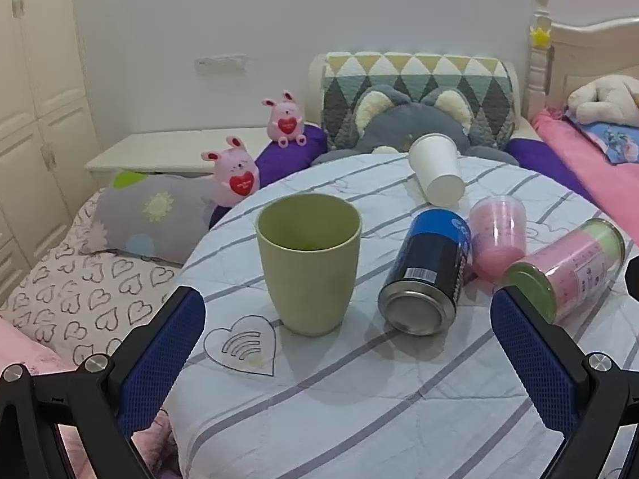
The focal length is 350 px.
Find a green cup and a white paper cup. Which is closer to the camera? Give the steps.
Green cup: pixel (309, 260), depth ≈ 22.3 cm
White paper cup: pixel (435, 168), depth ≈ 43.1 cm
Comparison: 22.3 < 43.1
Answer: green cup
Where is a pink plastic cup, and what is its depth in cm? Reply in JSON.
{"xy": [497, 237], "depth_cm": 30.0}
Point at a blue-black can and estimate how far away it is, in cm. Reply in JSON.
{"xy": [428, 271], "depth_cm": 25.4}
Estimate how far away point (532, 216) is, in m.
0.405
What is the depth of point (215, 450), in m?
0.180
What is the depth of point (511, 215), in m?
0.314
